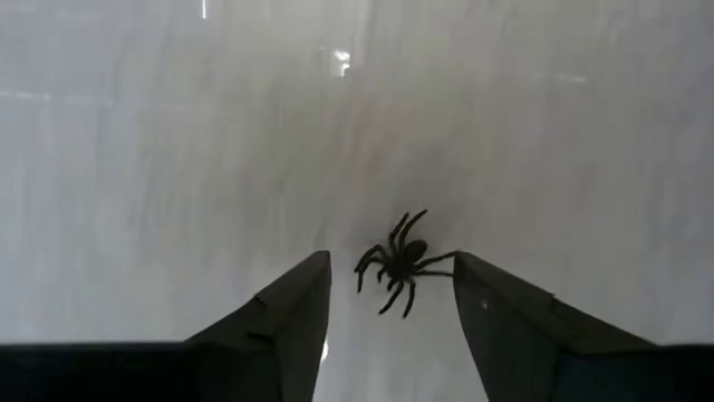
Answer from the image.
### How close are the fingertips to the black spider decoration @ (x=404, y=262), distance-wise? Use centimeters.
Distance is 1.1 cm.

